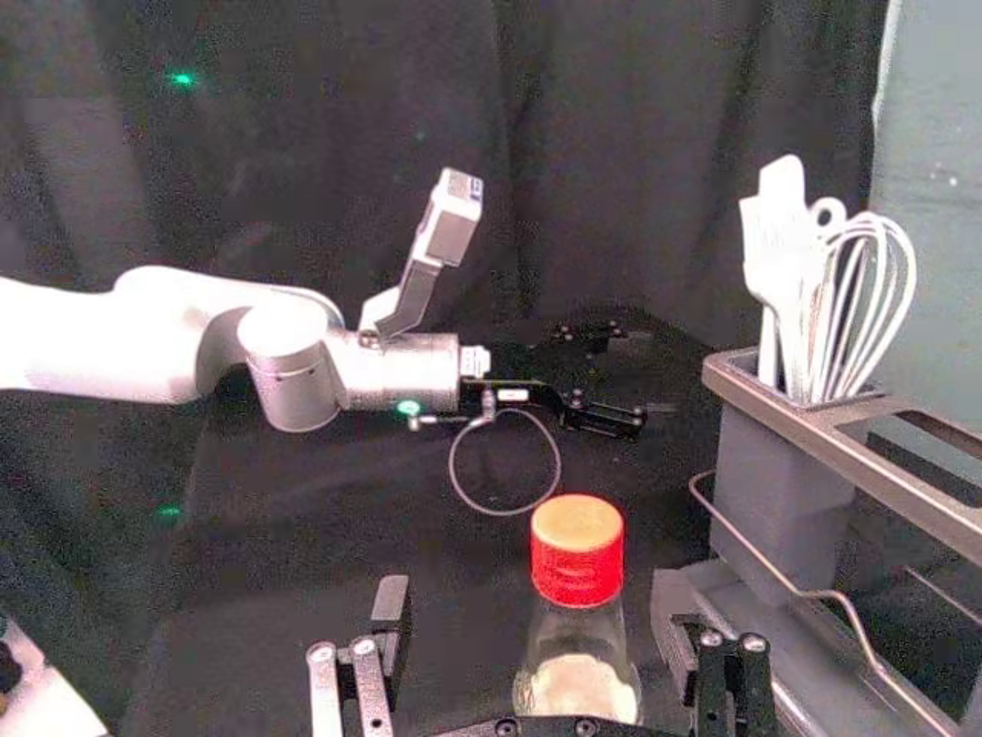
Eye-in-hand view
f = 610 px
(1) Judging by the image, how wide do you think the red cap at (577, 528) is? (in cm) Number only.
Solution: 2.8
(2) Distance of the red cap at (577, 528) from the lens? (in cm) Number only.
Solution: 18.9
